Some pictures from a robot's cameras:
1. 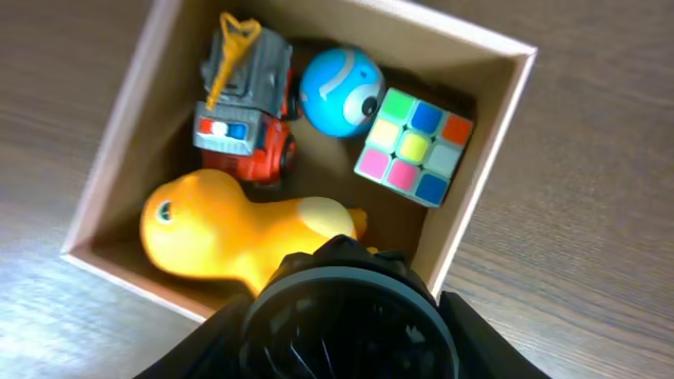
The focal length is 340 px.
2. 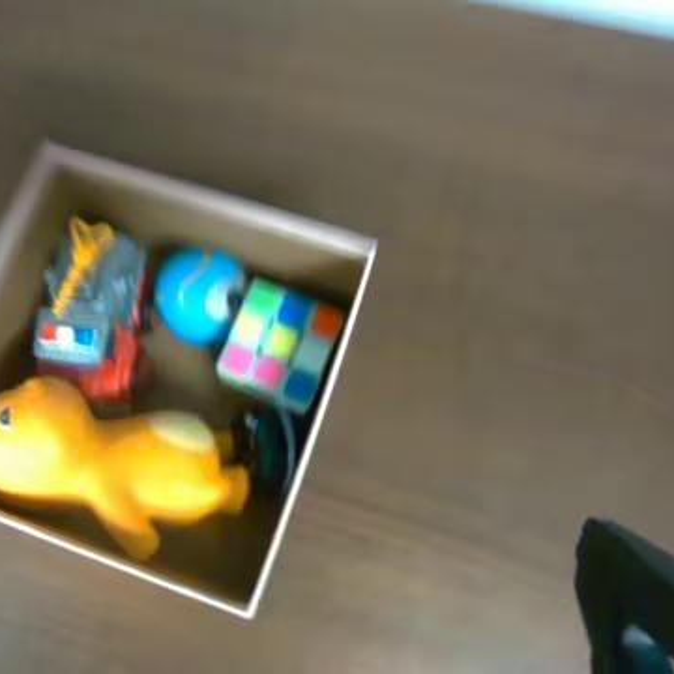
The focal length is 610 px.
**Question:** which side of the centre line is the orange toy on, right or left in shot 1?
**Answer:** left

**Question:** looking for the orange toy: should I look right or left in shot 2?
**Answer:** left

